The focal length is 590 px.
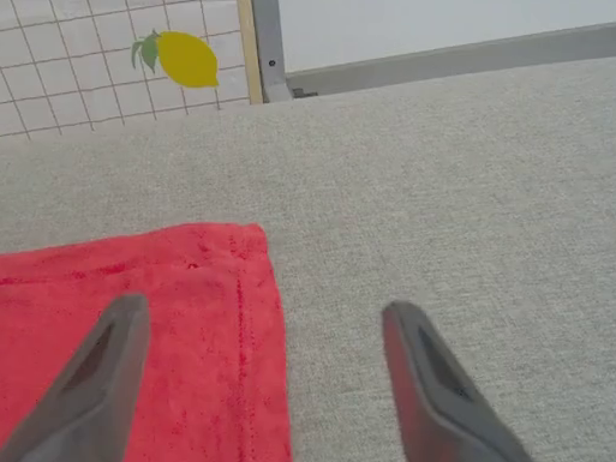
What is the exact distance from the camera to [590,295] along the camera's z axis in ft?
0.778

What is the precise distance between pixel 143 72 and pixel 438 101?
1.647 feet

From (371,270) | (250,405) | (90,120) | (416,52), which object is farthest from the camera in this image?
(416,52)

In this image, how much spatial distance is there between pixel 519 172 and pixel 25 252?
23.8 cm

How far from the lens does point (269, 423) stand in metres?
0.190

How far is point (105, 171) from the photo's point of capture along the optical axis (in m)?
0.313

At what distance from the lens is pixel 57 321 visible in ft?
0.738

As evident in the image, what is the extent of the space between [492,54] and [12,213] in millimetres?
898

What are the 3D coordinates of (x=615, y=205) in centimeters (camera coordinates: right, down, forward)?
(13.6, -1.1, 27.8)

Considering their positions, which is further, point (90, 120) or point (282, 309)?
point (90, 120)

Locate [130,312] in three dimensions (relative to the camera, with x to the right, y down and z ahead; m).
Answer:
(-0.032, 0.015, 0.101)

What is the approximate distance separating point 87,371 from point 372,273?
0.566 ft

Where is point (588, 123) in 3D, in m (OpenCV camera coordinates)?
(0.149, -0.057, 0.335)

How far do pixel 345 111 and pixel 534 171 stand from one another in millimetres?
113

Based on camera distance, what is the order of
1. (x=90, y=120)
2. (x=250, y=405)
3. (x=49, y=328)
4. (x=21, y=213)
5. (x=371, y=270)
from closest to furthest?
(x=250, y=405) → (x=49, y=328) → (x=371, y=270) → (x=21, y=213) → (x=90, y=120)

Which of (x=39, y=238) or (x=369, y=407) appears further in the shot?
(x=39, y=238)

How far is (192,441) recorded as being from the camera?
0.186 metres

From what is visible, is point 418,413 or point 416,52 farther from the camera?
point 416,52

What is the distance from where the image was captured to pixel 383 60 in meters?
0.983

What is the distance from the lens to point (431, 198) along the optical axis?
11.30 inches

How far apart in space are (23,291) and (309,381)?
12.8 cm

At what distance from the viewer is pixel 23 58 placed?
71.2 centimetres

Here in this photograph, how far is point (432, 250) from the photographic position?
0.258 metres
